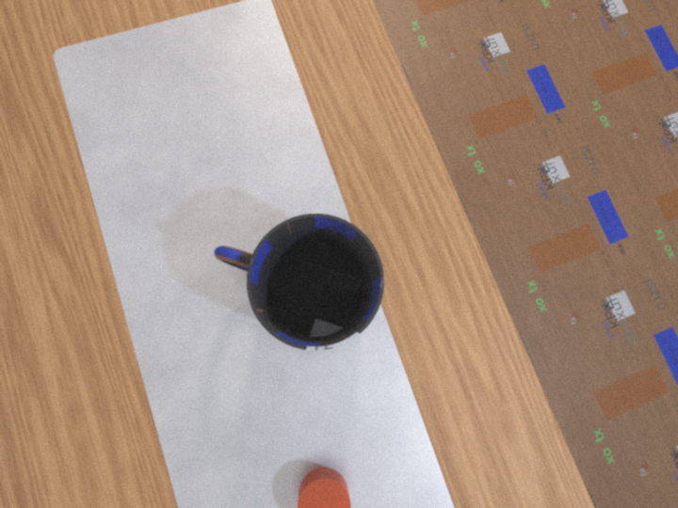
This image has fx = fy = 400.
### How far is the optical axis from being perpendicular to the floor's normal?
around 81°

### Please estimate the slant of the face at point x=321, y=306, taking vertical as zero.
around 90°

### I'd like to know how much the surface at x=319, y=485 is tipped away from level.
around 1°

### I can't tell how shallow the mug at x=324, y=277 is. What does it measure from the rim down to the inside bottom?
around 0.082 m

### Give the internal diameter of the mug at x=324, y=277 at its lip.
around 0.084 m

